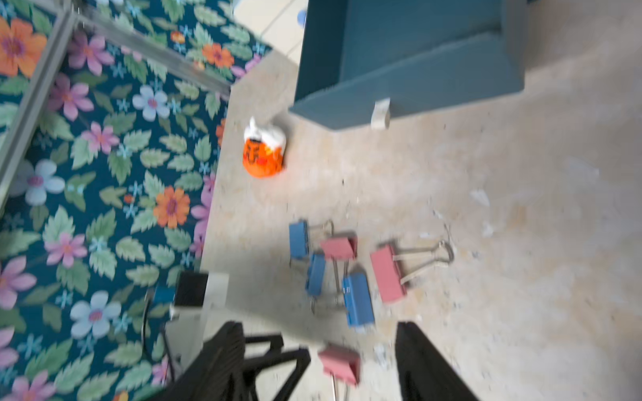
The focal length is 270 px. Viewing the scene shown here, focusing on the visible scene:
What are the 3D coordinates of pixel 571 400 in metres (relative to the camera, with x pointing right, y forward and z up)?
(0.168, 0.191, -0.126)

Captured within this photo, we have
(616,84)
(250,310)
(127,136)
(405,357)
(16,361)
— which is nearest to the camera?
(405,357)

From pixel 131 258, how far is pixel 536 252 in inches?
31.43

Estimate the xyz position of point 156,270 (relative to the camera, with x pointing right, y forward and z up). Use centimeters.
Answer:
(-43.7, 70.9, -17.3)

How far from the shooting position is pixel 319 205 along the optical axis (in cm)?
40.6

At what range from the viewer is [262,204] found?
1.735ft

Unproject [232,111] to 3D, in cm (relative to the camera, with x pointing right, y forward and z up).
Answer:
(-25.8, 75.5, 24.3)

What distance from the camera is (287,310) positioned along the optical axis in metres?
0.41

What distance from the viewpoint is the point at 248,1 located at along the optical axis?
0.36m

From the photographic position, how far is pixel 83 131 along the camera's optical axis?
62.1 cm

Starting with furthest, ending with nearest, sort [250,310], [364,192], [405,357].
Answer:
1. [250,310]
2. [364,192]
3. [405,357]

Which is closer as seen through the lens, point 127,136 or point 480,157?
point 480,157

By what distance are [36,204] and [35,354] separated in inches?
11.25

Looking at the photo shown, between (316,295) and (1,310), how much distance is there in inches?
25.06

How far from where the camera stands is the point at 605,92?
0.20 m

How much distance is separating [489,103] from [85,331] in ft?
2.79

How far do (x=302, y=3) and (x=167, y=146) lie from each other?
0.58 metres

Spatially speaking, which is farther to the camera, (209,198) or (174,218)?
(209,198)

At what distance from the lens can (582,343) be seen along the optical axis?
0.19 metres

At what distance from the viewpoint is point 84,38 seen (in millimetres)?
632

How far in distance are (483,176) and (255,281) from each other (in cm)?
39.2

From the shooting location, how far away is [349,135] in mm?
389

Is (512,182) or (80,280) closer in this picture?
(512,182)
